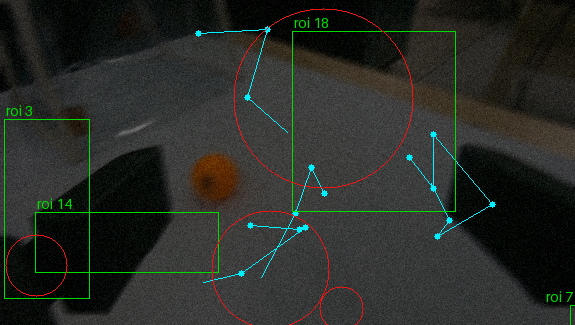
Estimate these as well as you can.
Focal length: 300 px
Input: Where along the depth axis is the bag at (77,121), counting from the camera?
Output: 30.4 cm
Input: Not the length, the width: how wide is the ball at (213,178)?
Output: 3.8 cm
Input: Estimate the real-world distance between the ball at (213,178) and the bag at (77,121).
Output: 17.8 cm
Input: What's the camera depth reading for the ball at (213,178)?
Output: 24.3 cm
